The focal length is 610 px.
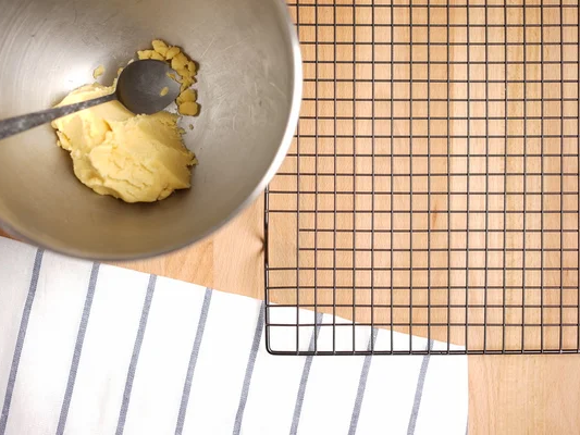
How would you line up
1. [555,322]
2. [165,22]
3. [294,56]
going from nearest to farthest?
[294,56], [165,22], [555,322]

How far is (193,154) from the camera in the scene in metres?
0.68

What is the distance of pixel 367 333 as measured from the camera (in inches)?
30.6

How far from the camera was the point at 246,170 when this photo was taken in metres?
0.61

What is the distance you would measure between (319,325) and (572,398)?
1.12ft

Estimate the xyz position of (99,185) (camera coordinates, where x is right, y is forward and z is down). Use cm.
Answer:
(-20, 64, -3)

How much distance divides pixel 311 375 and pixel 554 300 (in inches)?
12.8

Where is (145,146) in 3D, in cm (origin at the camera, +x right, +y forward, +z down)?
(-15, 65, -8)

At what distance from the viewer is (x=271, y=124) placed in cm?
60

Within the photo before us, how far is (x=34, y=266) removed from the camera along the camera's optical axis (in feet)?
2.58

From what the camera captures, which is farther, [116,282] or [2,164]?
[116,282]

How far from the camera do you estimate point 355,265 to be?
76 cm

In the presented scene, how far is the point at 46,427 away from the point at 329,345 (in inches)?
15.3

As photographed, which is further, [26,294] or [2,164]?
[26,294]

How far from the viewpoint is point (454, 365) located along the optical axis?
790mm

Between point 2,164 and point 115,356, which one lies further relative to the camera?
point 115,356

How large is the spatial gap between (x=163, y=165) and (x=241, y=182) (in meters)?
0.09

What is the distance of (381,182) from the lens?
2.54 feet

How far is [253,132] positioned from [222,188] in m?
0.07

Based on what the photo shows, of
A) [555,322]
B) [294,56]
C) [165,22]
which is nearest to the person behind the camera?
[294,56]

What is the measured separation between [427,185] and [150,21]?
1.26 ft

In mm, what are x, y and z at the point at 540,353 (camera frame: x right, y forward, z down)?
(313, 765, 171)

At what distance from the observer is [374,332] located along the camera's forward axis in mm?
779
